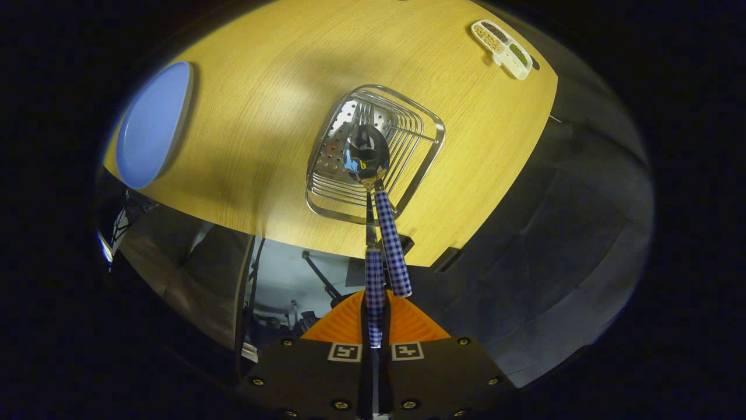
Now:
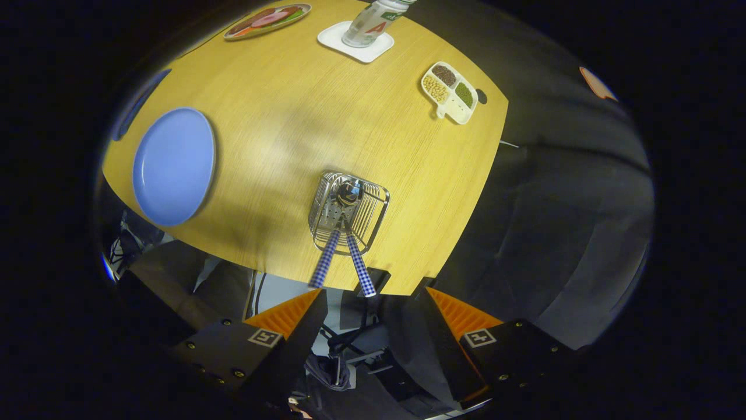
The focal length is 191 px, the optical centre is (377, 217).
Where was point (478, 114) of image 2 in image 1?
[532, 77]
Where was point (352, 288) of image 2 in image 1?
[361, 255]
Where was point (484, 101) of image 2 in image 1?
[536, 68]
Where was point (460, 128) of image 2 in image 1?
[516, 83]
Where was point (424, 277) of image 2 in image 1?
[449, 248]
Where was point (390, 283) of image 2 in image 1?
[411, 251]
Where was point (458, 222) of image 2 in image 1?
[500, 189]
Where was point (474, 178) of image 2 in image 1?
[524, 140]
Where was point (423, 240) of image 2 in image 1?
[458, 204]
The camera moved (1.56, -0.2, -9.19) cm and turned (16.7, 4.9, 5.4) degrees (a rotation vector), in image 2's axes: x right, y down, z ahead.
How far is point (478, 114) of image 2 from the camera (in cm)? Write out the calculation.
In image 1: (532, 77)
Lens distortion: too large to triangulate
Depth ≈ 37.6 cm
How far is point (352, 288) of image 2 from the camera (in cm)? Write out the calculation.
In image 1: (361, 255)
Lens distortion: too large to triangulate
Depth ≈ 39.8 cm
